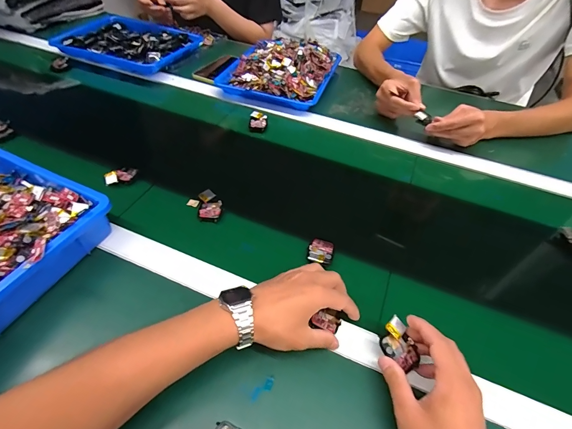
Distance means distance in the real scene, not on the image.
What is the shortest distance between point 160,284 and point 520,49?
93.0 cm

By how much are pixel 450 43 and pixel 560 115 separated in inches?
12.61

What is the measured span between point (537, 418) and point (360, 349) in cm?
20.9

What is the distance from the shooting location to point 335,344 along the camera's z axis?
14.30 inches

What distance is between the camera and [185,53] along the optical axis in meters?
0.811

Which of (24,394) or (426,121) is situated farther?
(426,121)

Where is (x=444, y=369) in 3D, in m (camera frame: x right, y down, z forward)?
(0.145, 0.142, 0.290)

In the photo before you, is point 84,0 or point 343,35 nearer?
point 84,0

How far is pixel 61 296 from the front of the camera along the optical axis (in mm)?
393

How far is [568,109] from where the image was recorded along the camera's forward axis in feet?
2.129

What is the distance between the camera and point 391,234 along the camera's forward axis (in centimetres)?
110.6

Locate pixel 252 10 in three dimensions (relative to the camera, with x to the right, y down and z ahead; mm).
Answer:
(-100, -615, 956)

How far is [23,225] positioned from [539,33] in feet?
3.402

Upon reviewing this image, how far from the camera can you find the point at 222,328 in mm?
296

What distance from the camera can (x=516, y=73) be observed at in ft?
2.569

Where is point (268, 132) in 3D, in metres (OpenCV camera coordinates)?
(-0.038, -0.173, 0.671)

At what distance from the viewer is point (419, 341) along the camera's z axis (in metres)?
0.350

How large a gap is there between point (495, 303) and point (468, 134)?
1.548ft

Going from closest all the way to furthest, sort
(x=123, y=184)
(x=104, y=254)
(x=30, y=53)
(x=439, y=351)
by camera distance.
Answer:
(x=439, y=351) → (x=104, y=254) → (x=123, y=184) → (x=30, y=53)

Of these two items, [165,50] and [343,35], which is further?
[343,35]

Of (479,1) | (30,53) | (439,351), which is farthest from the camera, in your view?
(30,53)

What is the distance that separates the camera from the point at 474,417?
0.270 meters

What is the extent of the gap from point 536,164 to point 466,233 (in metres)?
0.296
